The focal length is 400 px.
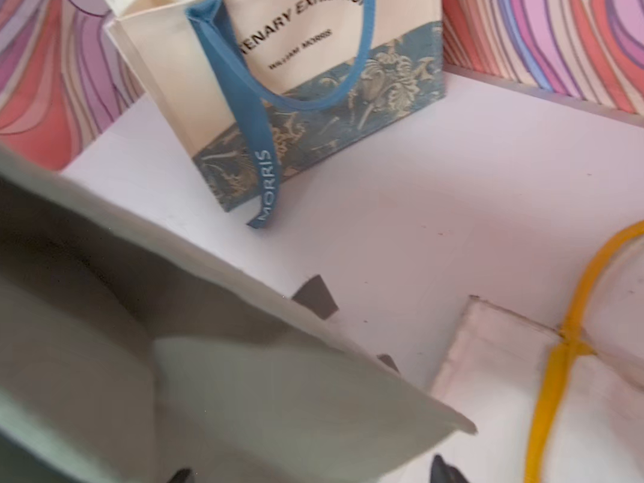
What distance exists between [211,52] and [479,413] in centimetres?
40.7

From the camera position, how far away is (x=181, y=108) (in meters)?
0.448

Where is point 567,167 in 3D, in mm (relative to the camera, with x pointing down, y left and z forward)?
(-79, -285, 473)

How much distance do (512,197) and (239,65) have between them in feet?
1.088

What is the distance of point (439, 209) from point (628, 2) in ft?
0.909

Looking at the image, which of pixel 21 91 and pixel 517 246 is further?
pixel 21 91

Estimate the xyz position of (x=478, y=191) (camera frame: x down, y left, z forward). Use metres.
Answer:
(-0.055, -0.187, 0.486)

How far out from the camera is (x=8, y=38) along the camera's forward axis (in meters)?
0.626

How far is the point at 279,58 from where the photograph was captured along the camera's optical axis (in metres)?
0.469

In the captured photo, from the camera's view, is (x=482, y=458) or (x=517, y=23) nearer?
(x=482, y=458)

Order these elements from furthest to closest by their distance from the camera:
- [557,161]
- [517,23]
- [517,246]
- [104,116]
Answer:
[104,116] > [517,23] > [557,161] > [517,246]

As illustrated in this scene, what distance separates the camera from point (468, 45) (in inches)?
23.37

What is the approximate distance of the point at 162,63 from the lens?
41.3cm

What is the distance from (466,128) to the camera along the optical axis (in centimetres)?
54.1

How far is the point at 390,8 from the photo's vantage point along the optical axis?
47.0cm

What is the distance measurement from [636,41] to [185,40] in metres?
0.488

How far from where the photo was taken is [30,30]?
642 millimetres

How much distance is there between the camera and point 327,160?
22.57 inches

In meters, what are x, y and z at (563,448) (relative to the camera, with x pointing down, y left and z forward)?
(0.147, -0.184, 0.300)

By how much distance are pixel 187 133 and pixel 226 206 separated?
0.115 metres

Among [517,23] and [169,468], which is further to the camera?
[517,23]

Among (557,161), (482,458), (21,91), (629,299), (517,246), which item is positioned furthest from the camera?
(21,91)

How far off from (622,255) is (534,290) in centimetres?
8.9
